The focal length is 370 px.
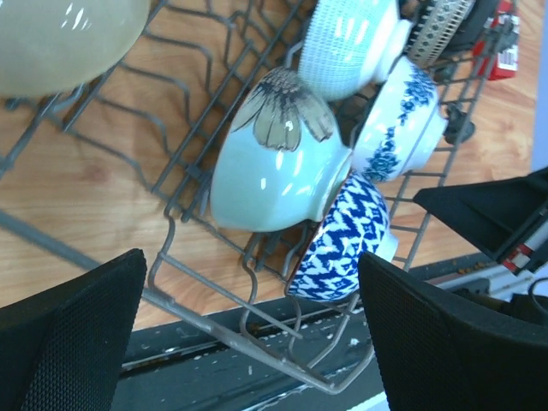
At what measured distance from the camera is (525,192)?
0.283 meters

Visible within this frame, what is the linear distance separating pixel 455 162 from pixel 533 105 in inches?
11.23

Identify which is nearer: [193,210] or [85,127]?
[85,127]

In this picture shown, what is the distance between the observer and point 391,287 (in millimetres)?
112

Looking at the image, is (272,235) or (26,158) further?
(272,235)

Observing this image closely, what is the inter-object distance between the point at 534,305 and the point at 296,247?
0.324 metres

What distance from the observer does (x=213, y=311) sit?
30.7 centimetres

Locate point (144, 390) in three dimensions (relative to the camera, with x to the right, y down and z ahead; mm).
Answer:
(-99, 141, 273)

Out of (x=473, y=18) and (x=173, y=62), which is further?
(x=473, y=18)

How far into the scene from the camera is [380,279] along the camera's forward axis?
0.402 feet

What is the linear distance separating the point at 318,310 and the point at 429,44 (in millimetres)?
271

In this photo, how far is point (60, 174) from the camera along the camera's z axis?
0.226m

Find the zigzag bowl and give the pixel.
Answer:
(343,244)

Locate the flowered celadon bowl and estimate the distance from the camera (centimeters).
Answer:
(271, 171), 21.8 centimeters

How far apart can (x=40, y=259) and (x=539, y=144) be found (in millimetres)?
833

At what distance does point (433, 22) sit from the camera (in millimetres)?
313

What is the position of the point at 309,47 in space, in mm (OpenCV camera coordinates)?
(24, -107, 253)

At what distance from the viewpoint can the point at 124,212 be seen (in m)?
0.254

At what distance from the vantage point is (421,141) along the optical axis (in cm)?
28.4
